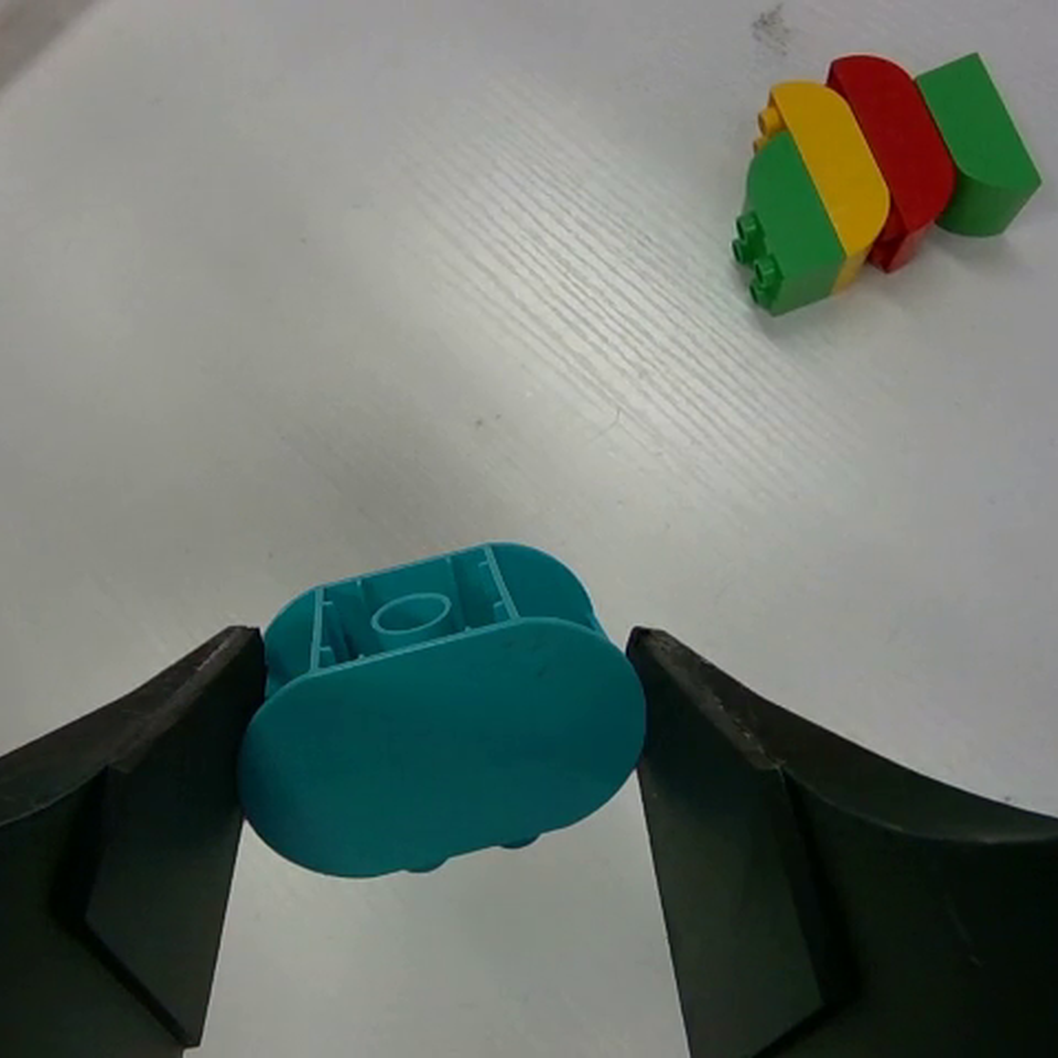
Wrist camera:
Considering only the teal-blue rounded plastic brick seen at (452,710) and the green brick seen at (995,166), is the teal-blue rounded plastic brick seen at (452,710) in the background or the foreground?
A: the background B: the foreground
B

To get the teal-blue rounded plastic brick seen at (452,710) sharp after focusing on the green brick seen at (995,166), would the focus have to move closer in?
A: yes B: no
A

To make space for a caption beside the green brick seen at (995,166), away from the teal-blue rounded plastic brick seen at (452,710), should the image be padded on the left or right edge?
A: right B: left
A

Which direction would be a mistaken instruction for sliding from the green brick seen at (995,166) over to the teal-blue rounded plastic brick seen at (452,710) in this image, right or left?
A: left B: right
B

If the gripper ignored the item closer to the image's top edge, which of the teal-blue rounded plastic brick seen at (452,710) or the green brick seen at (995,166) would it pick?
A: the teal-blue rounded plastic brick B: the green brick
A

